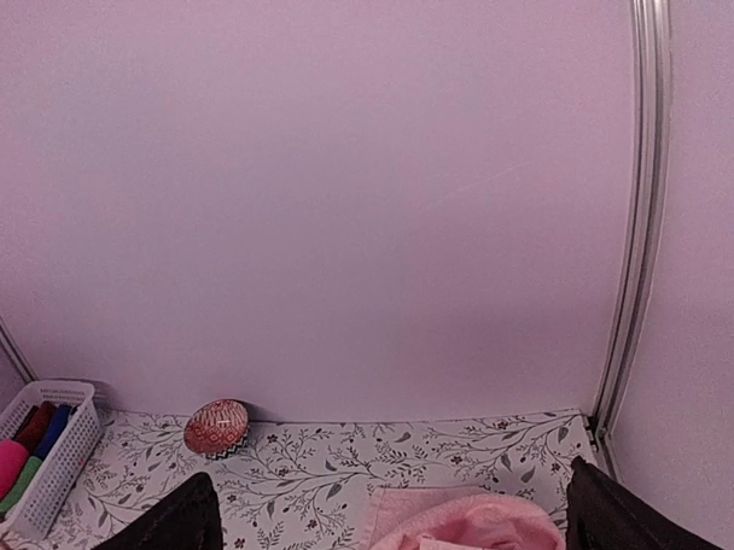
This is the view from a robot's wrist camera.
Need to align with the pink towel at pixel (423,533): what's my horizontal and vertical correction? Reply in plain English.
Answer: The offset is 3.6 cm to the right and 31.1 cm down.
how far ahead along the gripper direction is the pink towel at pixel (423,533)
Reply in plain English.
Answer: Close to 17.1 cm.
